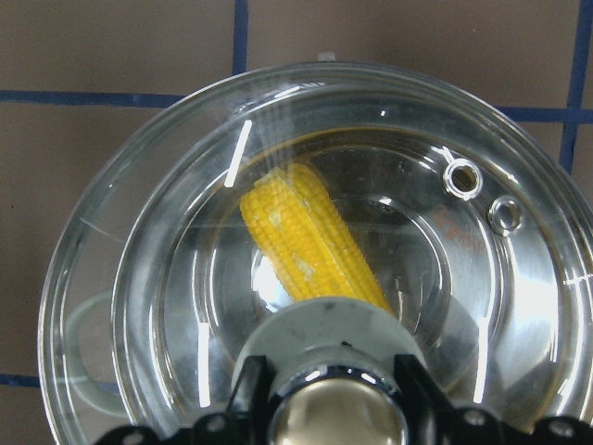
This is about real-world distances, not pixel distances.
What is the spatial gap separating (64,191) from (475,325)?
31.5 cm

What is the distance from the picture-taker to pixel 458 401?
0.843ft

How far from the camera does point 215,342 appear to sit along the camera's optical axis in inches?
10.11

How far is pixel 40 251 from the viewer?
349 millimetres

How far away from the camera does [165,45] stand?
31.8 centimetres

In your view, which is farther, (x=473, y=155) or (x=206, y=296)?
(x=206, y=296)

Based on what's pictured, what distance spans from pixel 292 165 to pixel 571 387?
0.571 ft

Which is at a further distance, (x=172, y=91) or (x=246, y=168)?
(x=172, y=91)

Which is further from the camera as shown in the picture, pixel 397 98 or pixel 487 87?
pixel 487 87

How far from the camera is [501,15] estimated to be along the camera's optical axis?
29.8cm

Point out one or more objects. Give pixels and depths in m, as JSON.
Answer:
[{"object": "corn", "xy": [306, 240], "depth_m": 0.240}, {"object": "lid", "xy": [140, 251], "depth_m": 0.213}]

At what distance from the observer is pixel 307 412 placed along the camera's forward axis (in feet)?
0.415

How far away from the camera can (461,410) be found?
112 mm

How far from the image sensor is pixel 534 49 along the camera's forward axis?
30.0 centimetres

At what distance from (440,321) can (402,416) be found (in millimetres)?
158

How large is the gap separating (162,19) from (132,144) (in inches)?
6.51

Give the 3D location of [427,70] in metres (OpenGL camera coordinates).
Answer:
(0.092, 0.108, -0.308)

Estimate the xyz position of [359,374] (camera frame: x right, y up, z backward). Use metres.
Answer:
(0.018, -0.046, -0.131)
